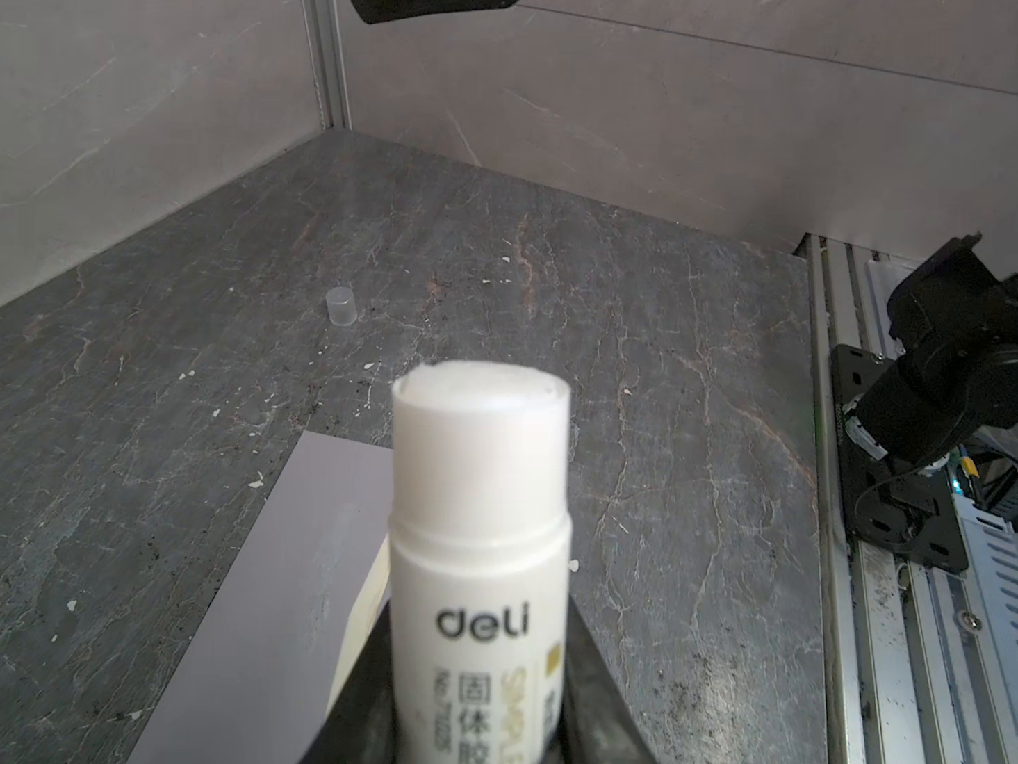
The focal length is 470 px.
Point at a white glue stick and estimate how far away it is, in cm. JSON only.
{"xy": [479, 523], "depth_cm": 5.2}
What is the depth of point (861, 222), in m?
0.570
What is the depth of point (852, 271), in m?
0.552
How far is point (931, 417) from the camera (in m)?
0.322
